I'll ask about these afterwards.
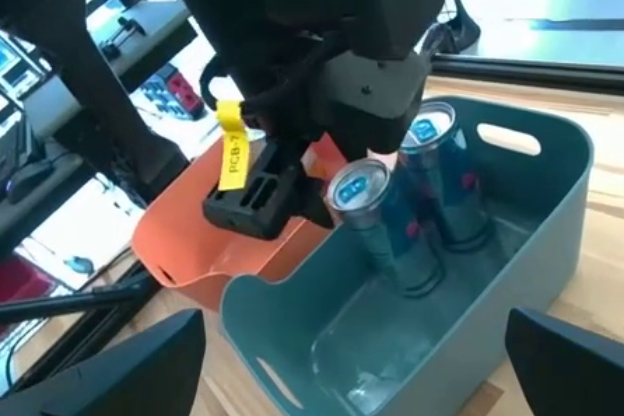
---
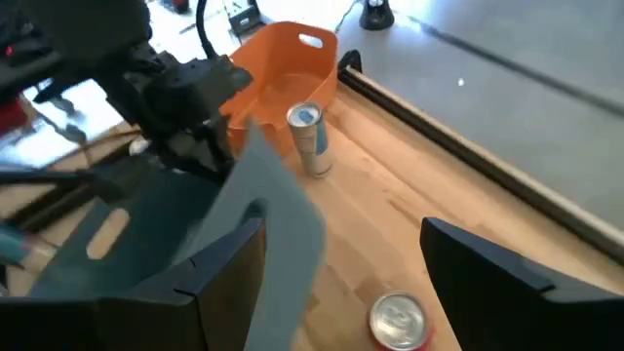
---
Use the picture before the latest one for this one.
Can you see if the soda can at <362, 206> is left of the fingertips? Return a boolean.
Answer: false
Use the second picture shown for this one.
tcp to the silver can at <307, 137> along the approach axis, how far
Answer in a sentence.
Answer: The fingertips would come level with the silver can at <307, 137> after a forward move of 36.7 centimetres.
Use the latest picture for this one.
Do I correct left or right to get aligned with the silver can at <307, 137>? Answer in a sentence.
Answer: In the photo, the silver can at <307, 137> is found to the left of the gripper.
